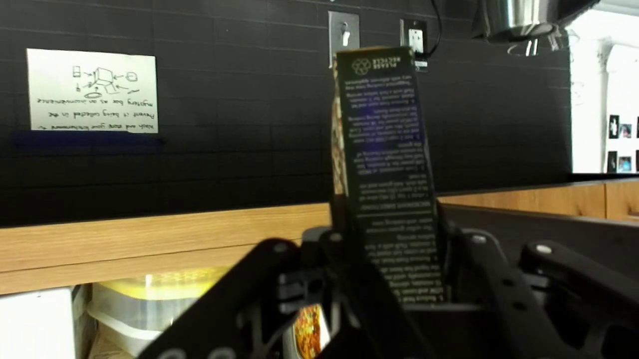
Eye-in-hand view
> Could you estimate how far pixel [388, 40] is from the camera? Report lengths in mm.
Around 771 mm
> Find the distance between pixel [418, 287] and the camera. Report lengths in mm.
Around 129 mm
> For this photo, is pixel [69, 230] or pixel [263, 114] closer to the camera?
Pixel [69, 230]
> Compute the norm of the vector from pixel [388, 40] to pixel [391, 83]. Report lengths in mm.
Around 681 mm
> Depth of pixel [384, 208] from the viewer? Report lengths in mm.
Around 136 mm
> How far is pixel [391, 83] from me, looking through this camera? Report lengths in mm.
Around 150 mm
